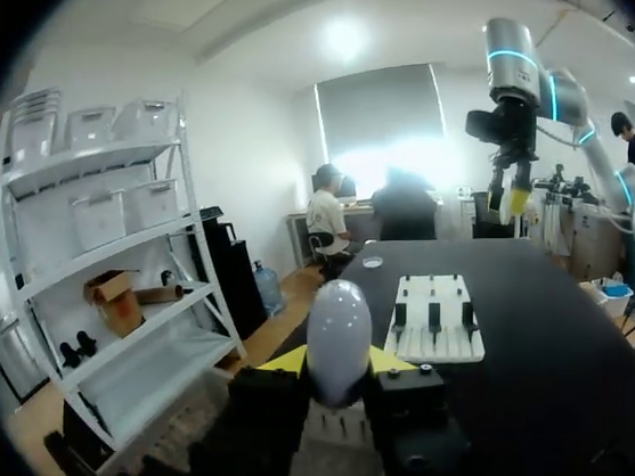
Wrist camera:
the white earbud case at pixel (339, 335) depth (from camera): 0.08m
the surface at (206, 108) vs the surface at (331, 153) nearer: the surface at (206, 108)
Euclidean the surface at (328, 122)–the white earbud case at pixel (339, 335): 3.36m
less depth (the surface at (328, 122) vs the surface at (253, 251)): the surface at (253, 251)
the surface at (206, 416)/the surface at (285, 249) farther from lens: the surface at (285, 249)
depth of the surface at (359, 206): 2.55m
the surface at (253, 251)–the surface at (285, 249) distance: 0.50m
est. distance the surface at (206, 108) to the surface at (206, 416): 2.35m
